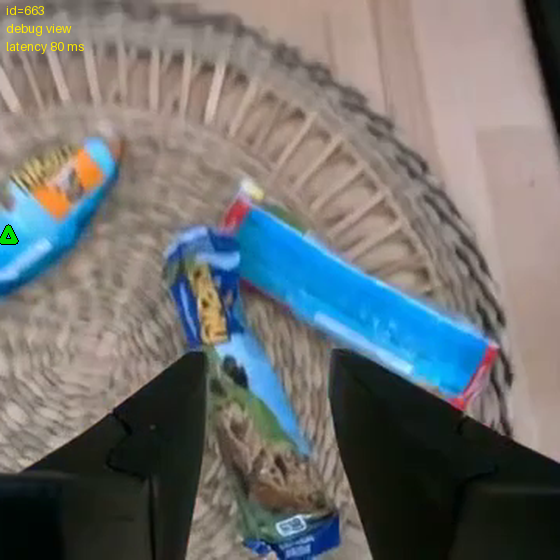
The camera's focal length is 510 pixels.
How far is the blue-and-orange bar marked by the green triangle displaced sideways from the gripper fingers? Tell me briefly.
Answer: 9.2 cm to the left or so.
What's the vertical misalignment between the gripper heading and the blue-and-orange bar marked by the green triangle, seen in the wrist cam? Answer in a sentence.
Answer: I'd say 0.5 cm up.
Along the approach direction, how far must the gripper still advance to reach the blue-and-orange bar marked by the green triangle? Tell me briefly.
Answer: About 10.3 cm along the axis.
